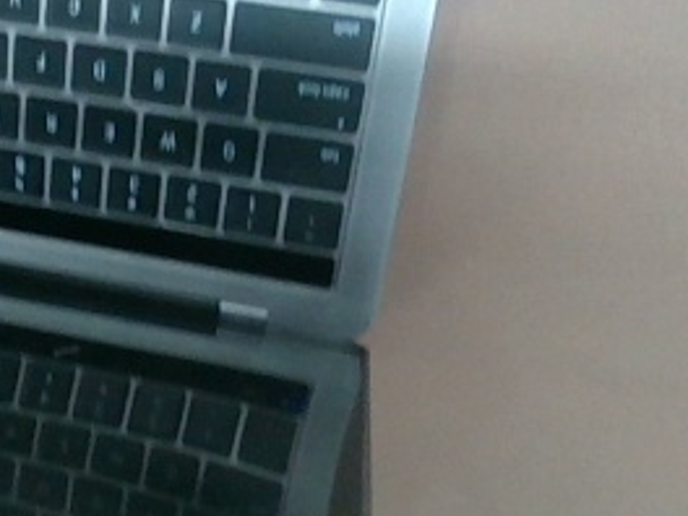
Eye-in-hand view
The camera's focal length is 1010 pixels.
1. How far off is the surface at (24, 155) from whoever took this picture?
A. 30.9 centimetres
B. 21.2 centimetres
A
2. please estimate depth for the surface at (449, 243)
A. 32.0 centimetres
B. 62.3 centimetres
A
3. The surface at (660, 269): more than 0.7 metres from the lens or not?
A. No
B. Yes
A
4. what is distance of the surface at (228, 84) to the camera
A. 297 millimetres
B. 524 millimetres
A
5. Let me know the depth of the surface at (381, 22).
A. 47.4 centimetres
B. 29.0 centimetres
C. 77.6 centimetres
B
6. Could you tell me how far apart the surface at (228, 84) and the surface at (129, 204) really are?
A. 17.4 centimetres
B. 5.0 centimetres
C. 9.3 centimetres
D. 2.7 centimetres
B
